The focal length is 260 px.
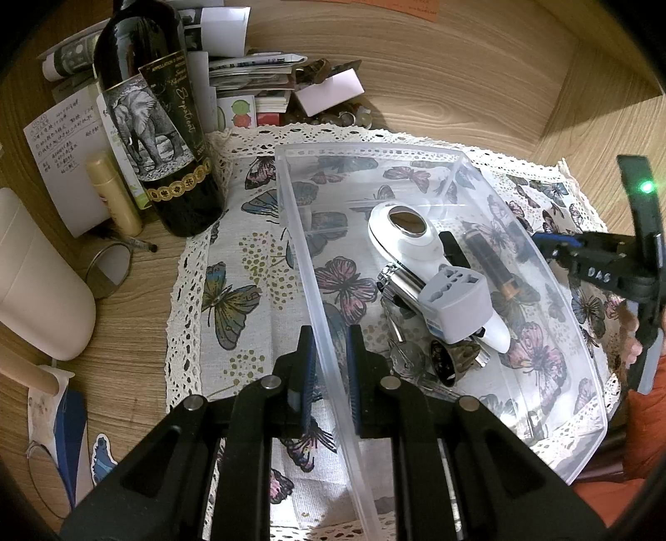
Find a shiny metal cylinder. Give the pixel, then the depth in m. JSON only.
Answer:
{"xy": [399, 282], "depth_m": 0.175}

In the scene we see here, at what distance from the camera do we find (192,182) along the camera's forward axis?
0.582ft

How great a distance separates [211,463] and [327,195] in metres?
0.195

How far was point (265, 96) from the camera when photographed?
19.9 cm

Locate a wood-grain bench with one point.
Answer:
(458, 63)

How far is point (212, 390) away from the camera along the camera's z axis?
138 mm

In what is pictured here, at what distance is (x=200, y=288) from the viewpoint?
18.2 cm

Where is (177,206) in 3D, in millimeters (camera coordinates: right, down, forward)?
(-131, -53, 184)

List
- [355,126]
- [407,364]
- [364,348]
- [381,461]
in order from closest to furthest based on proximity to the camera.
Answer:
[364,348] < [381,461] < [407,364] < [355,126]

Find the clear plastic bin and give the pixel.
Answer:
(416, 166)

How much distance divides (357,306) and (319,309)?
0.086m

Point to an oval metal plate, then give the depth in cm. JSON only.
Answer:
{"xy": [407, 232], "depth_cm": 17.4}

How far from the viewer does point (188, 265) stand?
0.196 metres

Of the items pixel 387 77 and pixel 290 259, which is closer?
pixel 290 259

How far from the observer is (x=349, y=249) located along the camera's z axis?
208mm

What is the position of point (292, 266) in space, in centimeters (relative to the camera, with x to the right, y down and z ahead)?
(-3.2, -0.2, 19.8)

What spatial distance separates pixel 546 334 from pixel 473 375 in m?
0.101

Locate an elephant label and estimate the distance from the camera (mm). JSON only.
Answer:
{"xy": [154, 116], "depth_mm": 117}

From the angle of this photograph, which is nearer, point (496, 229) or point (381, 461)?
point (381, 461)

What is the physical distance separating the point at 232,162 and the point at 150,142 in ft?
0.369

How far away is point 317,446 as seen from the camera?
12.6cm

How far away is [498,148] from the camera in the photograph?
39.1cm

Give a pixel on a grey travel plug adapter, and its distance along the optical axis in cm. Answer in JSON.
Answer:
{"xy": [453, 295], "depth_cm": 12.9}
